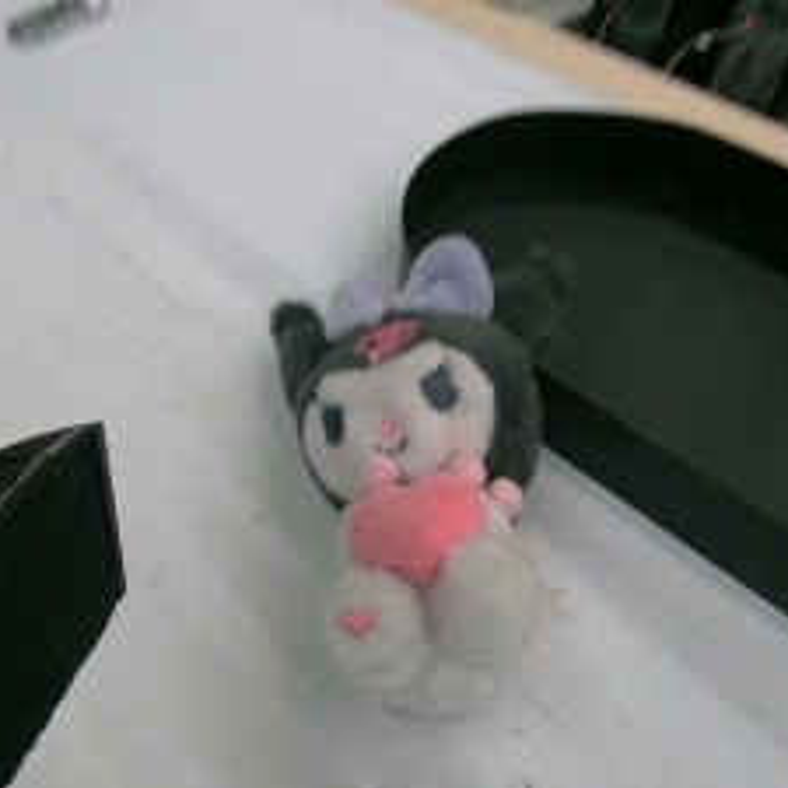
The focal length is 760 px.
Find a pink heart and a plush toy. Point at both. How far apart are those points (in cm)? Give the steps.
Pink heart: at (418, 516), depth ≈ 16.0 cm
Plush toy: at (408, 376), depth ≈ 18.3 cm
Offset in the image plane ≈ 3.1 cm
Depth offset = 18.3 - 16.0 = 2.3 cm
Distance = √(offset in the image plane² + depth offset²) = √(3.1² + 2.3²) = 3.9 cm
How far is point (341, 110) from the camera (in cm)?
36.2
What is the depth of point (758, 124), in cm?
41.3
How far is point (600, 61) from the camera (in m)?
0.45
